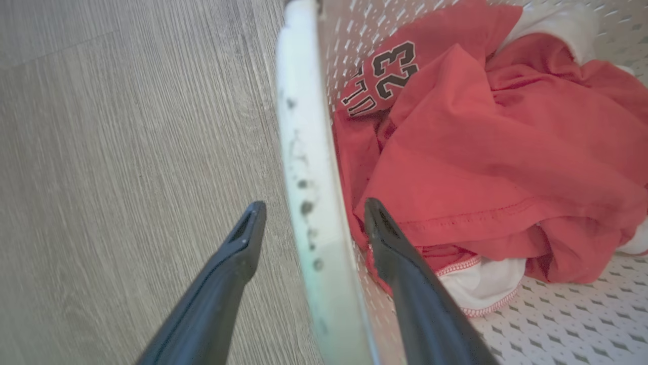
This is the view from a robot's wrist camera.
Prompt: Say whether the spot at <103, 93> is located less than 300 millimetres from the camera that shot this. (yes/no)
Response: yes

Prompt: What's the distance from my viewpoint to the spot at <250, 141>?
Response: approximately 223 millimetres

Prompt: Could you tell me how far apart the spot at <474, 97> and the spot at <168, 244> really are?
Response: approximately 250 millimetres

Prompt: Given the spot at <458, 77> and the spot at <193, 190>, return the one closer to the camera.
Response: the spot at <458, 77>

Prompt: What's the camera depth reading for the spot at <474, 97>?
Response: approximately 125 millimetres

